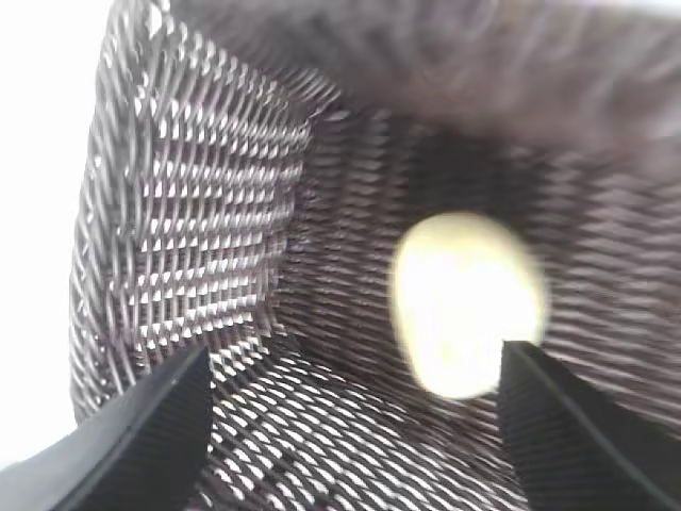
Depth to the surface at (101, 377), please. In cm, please. Answer in JSON.
Answer:
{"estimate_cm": 21.1}
What's the distance between the surface at (421, 315) and the surface at (6, 284)? In cm, please. Answer in JSON.
Answer:
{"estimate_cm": 28.4}
How far does the camera sit from the surface at (6, 284)? In cm, please. Answer in JSON.
Answer:
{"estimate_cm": 35.3}
Tell me how far into the scene the surface at (138, 85) sits, measured from the camera. In cm, please. Answer in JSON.
Answer:
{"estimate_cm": 18.9}
What's the extra depth of the surface at (28, 320) beyond the surface at (421, 315)? In cm, please. Answer in JSON.
Answer:
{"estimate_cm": 13.1}
Which of the surface at (586, 318) and the surface at (179, 375) is at the greater distance from the camera? Answer in JSON.
Answer:
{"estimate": "surface at (586, 318)"}
Roughly how far is the surface at (101, 377) from the surface at (179, 375) in the actual scene? In cm, please. Answer in JSON.
Answer:
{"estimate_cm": 12.9}
How far would I have to move to get from the surface at (28, 320) to the surface at (138, 85) in a straight line? In cm, please. Answer in JSON.
Answer:
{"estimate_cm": 22.5}
